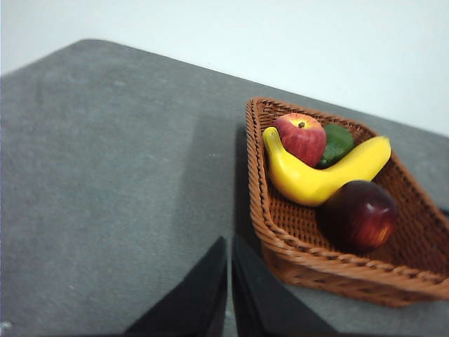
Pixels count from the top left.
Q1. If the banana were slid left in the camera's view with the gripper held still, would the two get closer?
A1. yes

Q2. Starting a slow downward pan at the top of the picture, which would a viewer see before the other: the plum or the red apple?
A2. the red apple

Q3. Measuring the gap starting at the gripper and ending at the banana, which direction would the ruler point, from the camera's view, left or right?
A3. right

